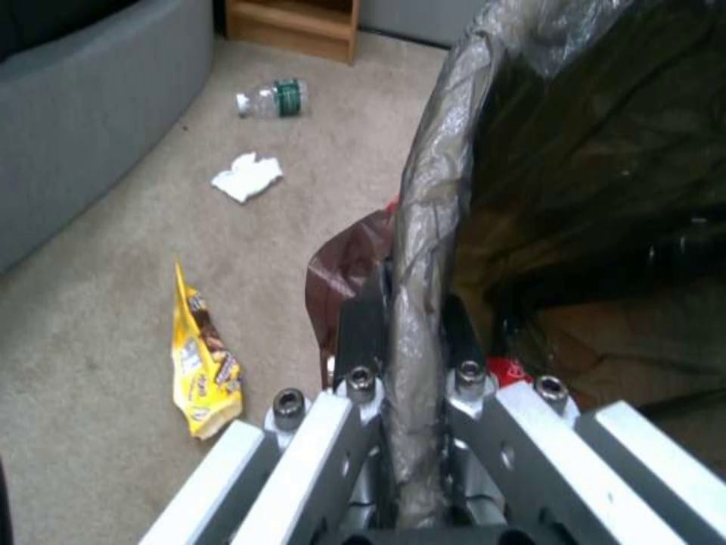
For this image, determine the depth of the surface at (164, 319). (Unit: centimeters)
50.5cm
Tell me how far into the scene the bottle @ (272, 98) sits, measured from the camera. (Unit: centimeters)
89.0cm
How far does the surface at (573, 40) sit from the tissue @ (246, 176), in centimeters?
67.5cm
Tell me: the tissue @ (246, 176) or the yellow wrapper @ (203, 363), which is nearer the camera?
the yellow wrapper
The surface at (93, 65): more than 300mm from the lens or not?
yes
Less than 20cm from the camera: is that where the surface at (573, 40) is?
yes
